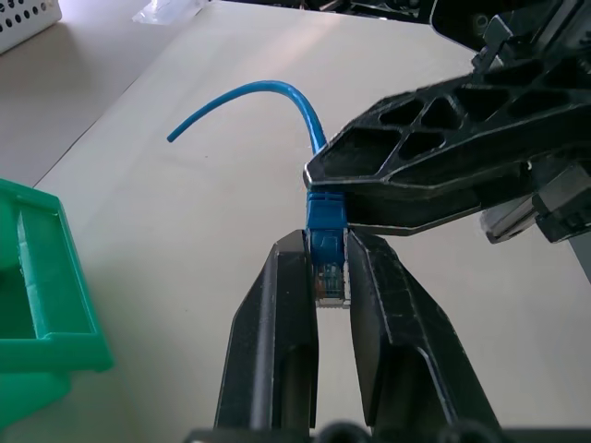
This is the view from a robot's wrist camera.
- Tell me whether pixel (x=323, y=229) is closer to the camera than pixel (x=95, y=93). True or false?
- True.
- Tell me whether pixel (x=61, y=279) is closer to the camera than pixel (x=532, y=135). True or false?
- False.
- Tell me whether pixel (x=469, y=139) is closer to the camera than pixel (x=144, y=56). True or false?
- True.
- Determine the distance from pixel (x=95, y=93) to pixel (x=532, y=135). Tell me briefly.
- Around 15.0 inches, point to point.
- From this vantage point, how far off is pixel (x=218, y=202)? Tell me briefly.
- Approximately 10.3 inches.
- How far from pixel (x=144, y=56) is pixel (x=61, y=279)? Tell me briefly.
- Close to 12.9 inches.
